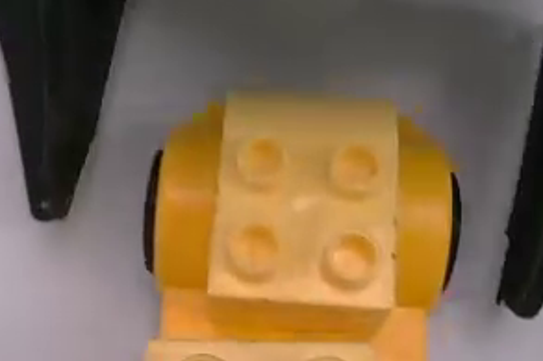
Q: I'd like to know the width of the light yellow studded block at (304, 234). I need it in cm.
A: About 3.1 cm.
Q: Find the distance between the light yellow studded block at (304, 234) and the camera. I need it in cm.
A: About 12.5 cm.
